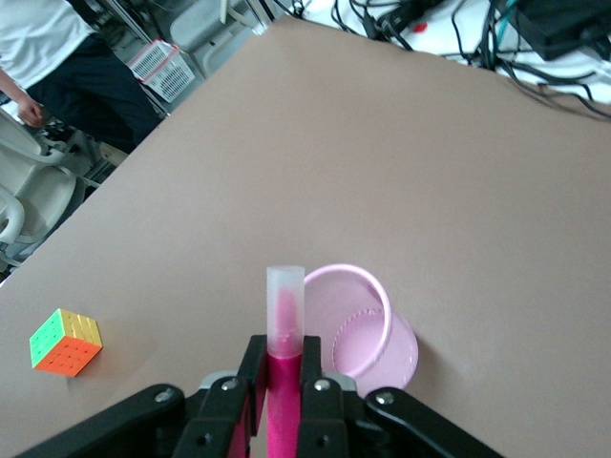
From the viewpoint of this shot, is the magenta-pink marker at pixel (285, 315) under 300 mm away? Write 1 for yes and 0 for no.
1

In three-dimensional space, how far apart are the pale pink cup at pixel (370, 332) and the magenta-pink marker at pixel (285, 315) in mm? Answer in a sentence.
It's about 220 mm.

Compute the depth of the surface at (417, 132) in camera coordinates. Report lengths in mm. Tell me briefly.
447 mm or so.

